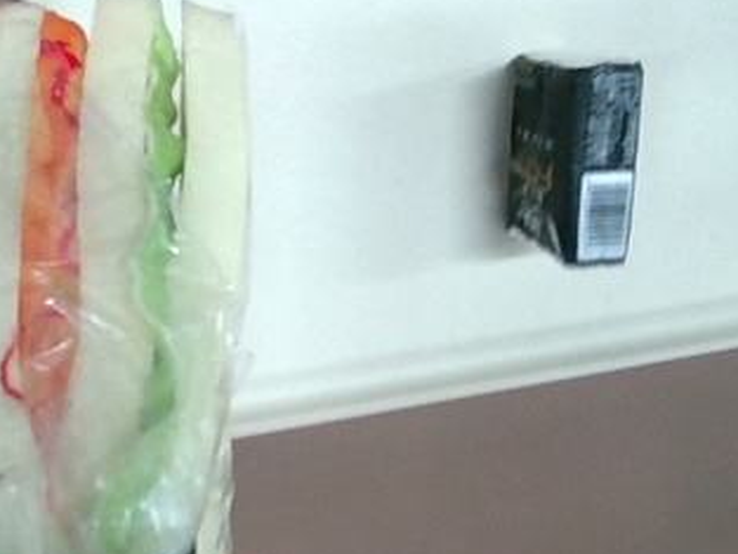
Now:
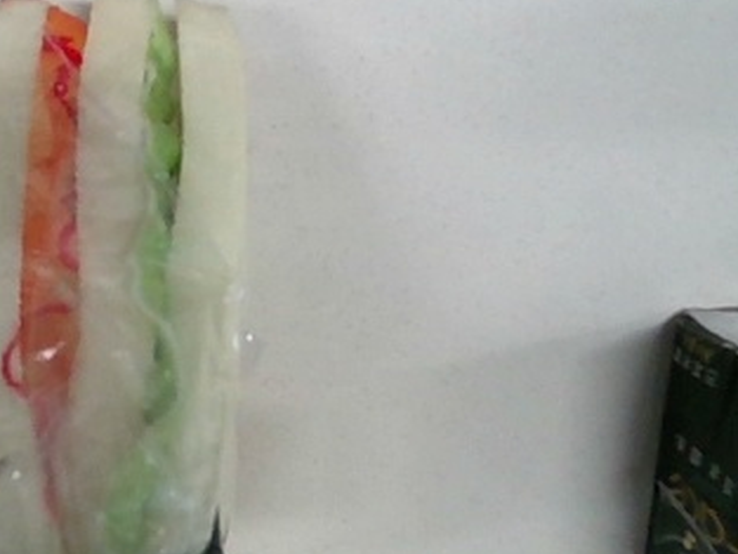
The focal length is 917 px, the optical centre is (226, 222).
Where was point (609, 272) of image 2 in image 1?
[472, 31]
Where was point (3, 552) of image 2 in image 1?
moved
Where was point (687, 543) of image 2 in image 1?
[524, 190]
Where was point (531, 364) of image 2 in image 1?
[428, 93]
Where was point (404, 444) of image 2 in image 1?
[351, 148]
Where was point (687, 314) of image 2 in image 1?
[522, 55]
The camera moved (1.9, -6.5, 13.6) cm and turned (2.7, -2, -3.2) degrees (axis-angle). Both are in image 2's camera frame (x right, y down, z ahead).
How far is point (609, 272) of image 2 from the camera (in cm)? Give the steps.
In image 1: (472, 31)
Lens distortion: small
Corrected for the turn = (472, 31) rotated by (-2.7, 2, 3.2) degrees = (514, 89)
Shift in y = 89 - 272 = -183 px
Pixels from centre = 89 - 222 = -133 px
Depth = (focal length · move down - pixels from centre · move ahead) / shift = (917 · (-6.5) - (-133) · 13.6) / (-183) = (-5960.5 - (-1808.8)) / (-183) = -4151.7 / (-183) = 22.7 cm
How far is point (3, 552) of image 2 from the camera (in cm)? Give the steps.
In image 1: it moved, so can't triangulate
Estimated depth ≈ 11.5 cm
